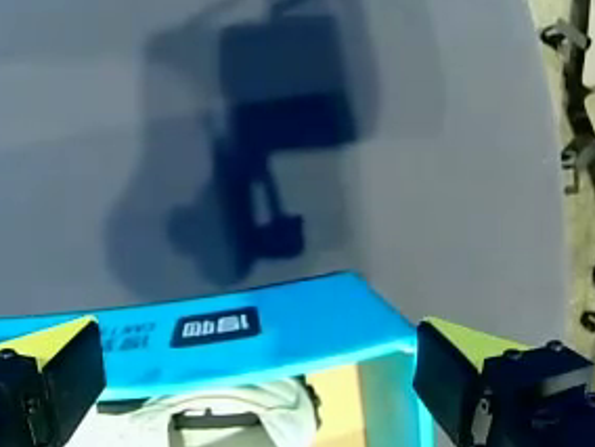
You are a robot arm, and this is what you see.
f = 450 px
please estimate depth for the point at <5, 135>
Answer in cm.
30.5 centimeters.
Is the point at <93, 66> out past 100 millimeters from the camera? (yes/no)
Yes.
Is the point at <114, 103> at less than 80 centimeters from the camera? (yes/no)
Yes.
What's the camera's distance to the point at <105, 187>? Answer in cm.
32.4 centimeters.
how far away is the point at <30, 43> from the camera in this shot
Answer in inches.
11.7 inches.
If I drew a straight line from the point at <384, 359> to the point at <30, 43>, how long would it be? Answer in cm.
36.8 centimeters.
